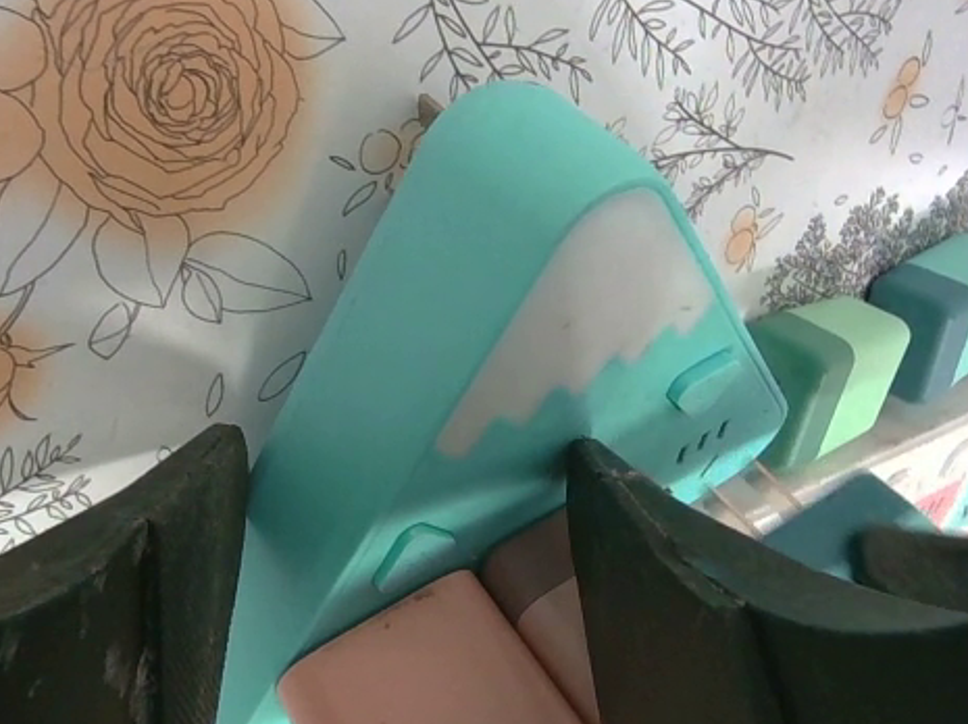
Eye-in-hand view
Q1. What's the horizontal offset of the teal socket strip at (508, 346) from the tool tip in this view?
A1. Right 1.5 cm.

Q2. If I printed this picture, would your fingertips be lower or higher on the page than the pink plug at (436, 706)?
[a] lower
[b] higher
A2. [b]

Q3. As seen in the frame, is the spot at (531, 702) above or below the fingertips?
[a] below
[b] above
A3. [a]

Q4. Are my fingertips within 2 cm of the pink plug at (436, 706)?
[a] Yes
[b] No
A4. [b]

